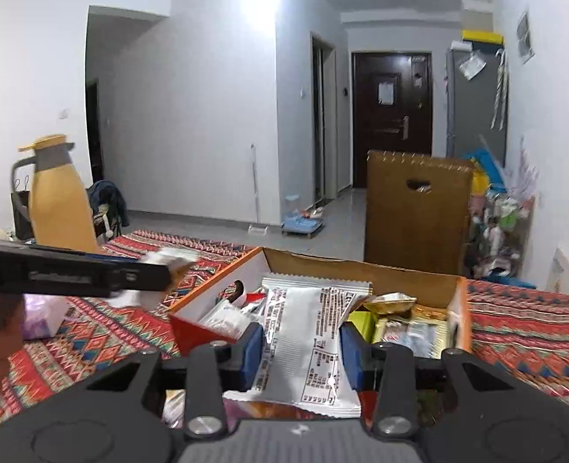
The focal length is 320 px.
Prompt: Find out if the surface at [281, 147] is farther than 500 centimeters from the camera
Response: No

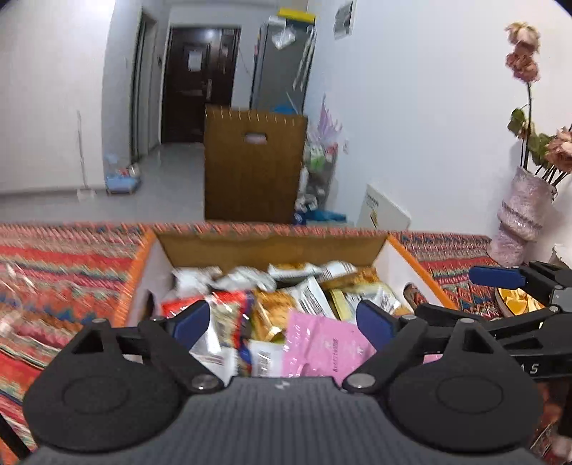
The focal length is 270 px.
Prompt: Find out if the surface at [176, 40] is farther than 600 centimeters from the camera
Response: No

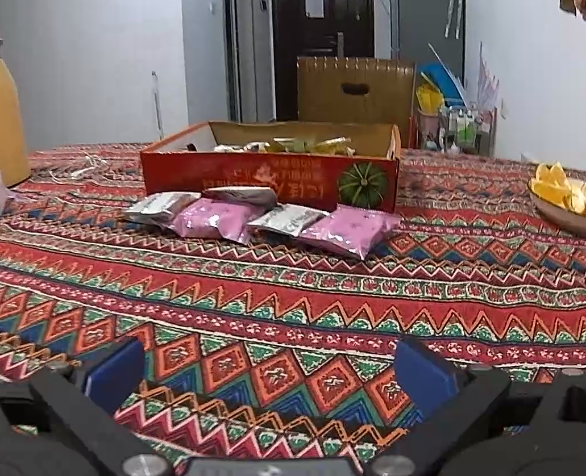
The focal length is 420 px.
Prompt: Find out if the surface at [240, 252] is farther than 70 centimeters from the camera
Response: No

